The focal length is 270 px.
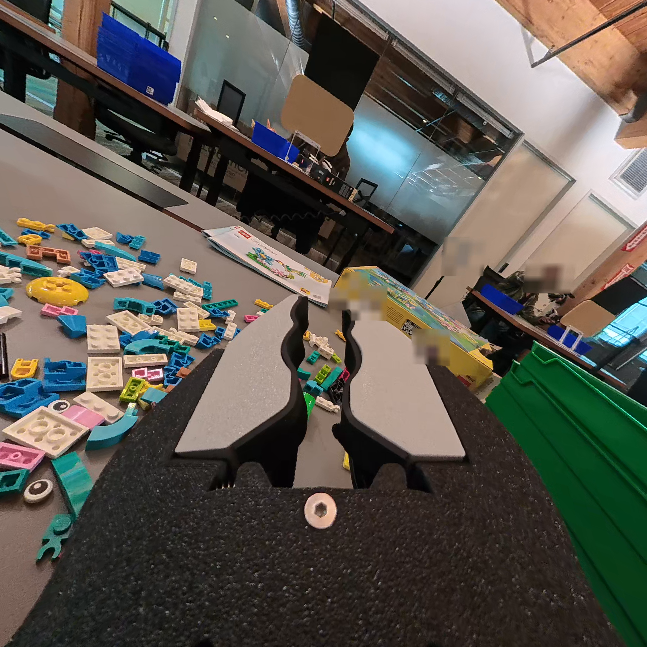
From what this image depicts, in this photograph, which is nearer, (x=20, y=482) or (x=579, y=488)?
(x=20, y=482)

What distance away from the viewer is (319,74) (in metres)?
1.281

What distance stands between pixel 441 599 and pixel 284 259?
0.495 meters

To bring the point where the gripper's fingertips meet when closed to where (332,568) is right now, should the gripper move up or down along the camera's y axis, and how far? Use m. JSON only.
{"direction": "down", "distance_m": 0.049}

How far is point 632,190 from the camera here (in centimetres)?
348.6

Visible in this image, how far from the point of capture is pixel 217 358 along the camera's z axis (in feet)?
0.292

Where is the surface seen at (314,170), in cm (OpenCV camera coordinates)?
(-5.2, -86.1, 152.2)

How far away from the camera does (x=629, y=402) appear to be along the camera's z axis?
27.8 centimetres

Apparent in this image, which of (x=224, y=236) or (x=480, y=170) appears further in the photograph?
(x=480, y=170)

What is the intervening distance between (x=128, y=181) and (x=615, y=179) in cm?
525.1

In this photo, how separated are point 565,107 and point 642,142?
910 millimetres

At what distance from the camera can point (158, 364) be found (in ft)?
0.596

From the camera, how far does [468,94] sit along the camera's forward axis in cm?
308.7

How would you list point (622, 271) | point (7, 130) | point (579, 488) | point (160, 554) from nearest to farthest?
point (160, 554) < point (579, 488) < point (7, 130) < point (622, 271)

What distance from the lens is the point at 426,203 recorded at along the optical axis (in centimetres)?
365.7

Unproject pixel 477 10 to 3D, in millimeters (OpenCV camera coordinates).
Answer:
(1552, -3153, 2738)

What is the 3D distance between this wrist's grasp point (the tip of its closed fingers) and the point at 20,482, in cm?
14.2

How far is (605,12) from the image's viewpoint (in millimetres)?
2653

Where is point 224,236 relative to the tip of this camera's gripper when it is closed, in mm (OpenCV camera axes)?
(-157, -126, 284)

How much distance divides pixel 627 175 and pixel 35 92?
21.311 ft

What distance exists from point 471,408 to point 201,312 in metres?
0.232

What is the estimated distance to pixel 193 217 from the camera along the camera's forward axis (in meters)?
0.454

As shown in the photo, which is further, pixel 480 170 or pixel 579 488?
pixel 480 170

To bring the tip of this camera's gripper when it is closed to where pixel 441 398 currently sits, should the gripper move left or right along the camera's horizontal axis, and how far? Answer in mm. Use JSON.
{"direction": "right", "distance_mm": 33}

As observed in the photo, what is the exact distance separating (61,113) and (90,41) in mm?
543

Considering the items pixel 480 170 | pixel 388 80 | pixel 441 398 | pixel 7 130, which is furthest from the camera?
pixel 480 170

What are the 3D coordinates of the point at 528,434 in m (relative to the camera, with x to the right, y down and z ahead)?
(0.176, 0.095, 0.232)
